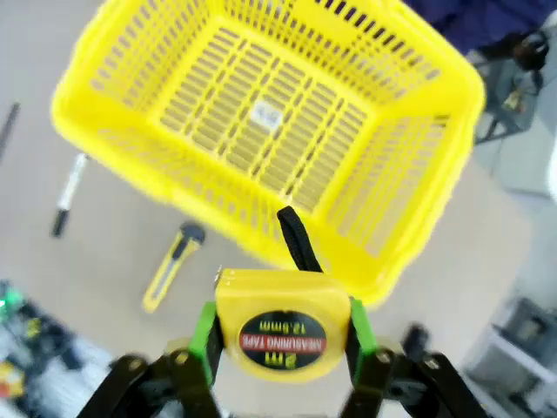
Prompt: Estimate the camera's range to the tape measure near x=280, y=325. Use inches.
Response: 4.7 inches

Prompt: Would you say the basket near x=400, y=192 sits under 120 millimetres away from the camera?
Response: nope

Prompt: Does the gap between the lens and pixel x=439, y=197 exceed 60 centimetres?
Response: nope

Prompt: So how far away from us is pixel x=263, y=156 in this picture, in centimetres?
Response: 42.5 centimetres

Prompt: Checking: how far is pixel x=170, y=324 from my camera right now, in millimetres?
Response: 450 millimetres

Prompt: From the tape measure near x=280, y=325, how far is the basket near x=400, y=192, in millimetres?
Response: 234 millimetres

